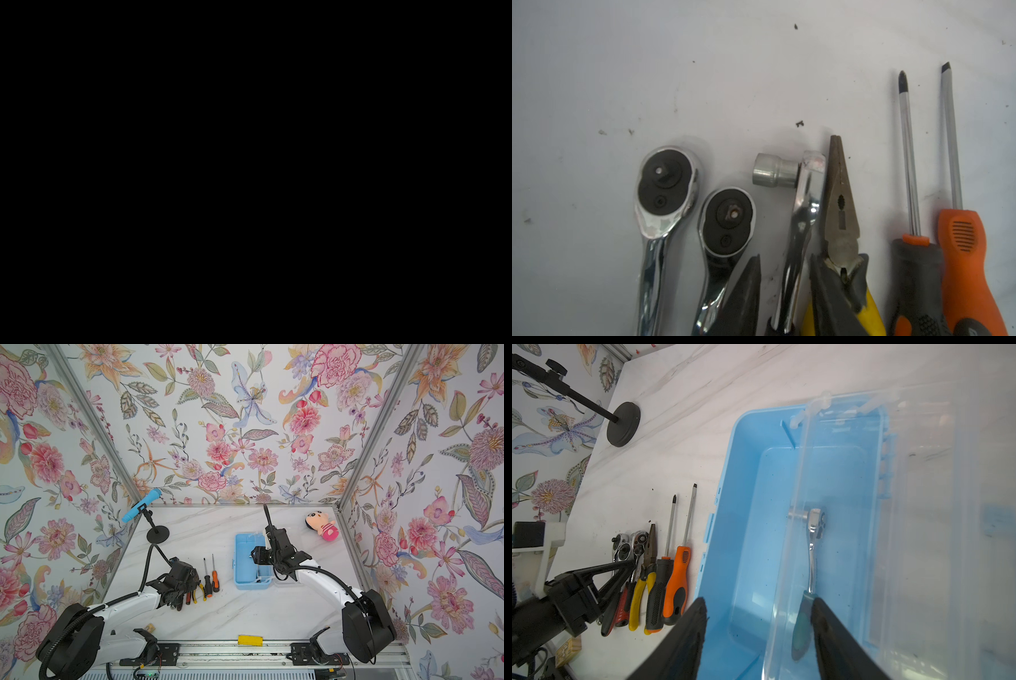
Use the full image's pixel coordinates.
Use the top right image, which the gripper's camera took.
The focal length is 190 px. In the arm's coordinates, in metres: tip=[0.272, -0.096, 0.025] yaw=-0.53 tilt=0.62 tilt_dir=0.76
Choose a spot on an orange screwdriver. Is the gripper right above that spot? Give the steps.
Orange screwdriver: pixel (965, 244)
Going straight down, the gripper lands at: (784, 266)
Offset right in the image ~ 0.110 m
Offset up in the image ~ 0.004 m
Image right, in the arm's axes = (cos(yaw), sin(yaw)) = (cos(-0.53), sin(-0.53)) = (0.863, -0.506)
Image up, in the arm's axes = (-sin(yaw), cos(yaw)) = (0.506, 0.863)
Move = offset right * image right + offset up * image up = 0.110 * (0.863, -0.506) + 0.004 * (0.506, 0.863) = (0.097, -0.052) m
Goal = tip + move = (0.272, -0.096) + (0.097, -0.052) = (0.369, -0.148) m
Length of the move = sqrt(0.097**2 + (-0.052)**2) = 0.110 m
Lined up (within 0.02 m)? 0.110 >= 0.02, so no
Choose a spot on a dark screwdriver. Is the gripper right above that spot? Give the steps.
Dark screwdriver: pixel (917, 275)
Going straight down, the gripper lands at: (784, 266)
Offset right in the image ~ 0.075 m
Offset up in the image ~ -0.008 m
Image right, in the arm's axes = (cos(yaw), sin(yaw)) = (cos(-0.53), sin(-0.53)) = (0.863, -0.506)
Image up, in the arm's axes = (-sin(yaw), cos(yaw)) = (0.506, 0.863)
Move = offset right * image right + offset up * image up = 0.075 * (0.863, -0.506) + (-0.008) * (0.506, 0.863) = (0.061, -0.045) m
Goal = tip + move = (0.272, -0.096) + (0.061, -0.045) = (0.333, -0.141) m
Length of the move = sqrt(0.061**2 + (-0.045)**2) = 0.076 m
Lined up (within 0.02 m)? 0.076 >= 0.02, so no
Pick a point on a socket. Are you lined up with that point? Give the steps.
Socket: pixel (775, 170)
Going straight down, the gripper lands at: (784, 266)
Offset right in the image ~ -0.004 m
Offset up in the image ~ 0.045 m
Image right, in the arm's axes = (cos(yaw), sin(yaw)) = (cos(-0.53), sin(-0.53)) = (0.863, -0.506)
Image up, in the arm's axes = (-sin(yaw), cos(yaw)) = (0.506, 0.863)
Move = offset right * image right + offset up * image up = -0.004 * (0.863, -0.506) + 0.045 * (0.506, 0.863) = (0.019, 0.041) m
Goal = tip + move = (0.272, -0.096) + (0.019, 0.041) = (0.291, -0.055) m
Length of the move = sqrt(0.019**2 + 0.041**2) = 0.045 m
Lined up (within 0.02 m)? 0.045 >= 0.02, so no
